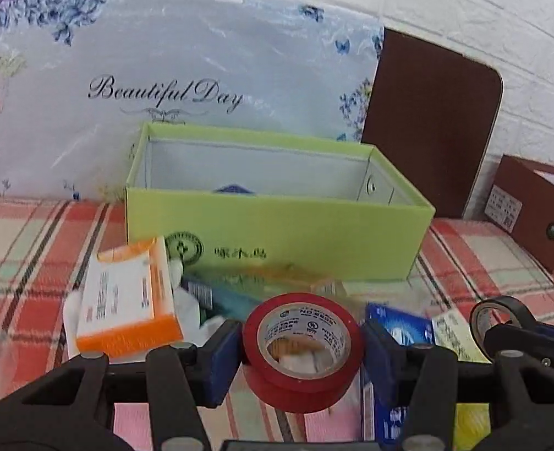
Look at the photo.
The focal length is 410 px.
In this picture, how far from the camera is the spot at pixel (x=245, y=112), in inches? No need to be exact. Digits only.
18
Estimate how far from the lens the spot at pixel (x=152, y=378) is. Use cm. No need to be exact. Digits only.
9
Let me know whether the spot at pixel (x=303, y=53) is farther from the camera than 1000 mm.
Nope.
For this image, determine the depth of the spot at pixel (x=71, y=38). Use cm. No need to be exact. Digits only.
36
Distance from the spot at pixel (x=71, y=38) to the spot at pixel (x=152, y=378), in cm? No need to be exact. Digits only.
41
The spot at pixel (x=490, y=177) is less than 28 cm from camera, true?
Nope.
